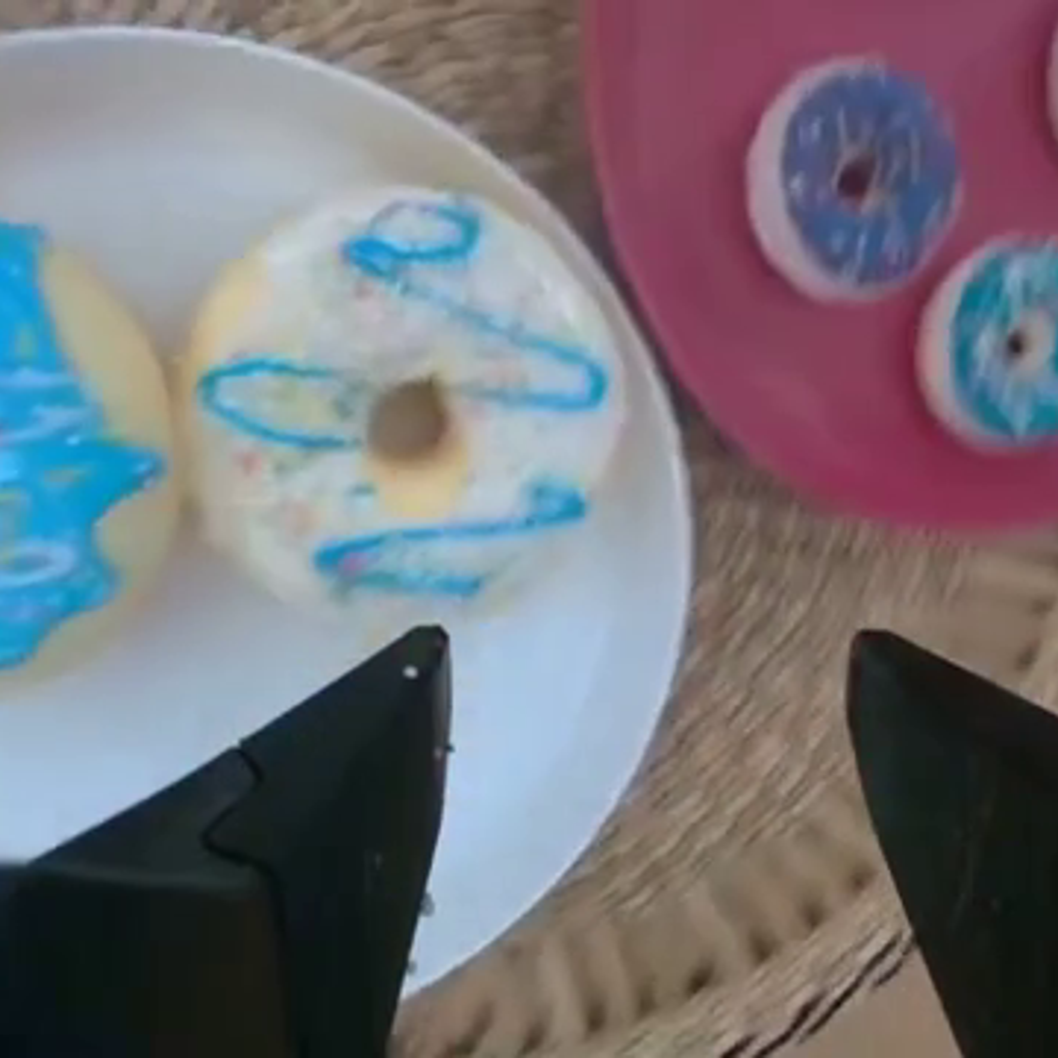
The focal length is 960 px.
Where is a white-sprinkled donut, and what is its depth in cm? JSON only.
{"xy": [404, 398], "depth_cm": 17.3}
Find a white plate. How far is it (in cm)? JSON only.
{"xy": [618, 589], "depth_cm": 20.8}
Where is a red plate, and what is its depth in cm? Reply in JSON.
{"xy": [812, 412], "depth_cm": 21.9}
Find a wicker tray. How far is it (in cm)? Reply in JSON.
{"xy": [780, 809], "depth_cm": 25.2}
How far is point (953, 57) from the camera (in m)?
0.222
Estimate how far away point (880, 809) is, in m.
0.098
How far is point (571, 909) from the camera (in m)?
0.239
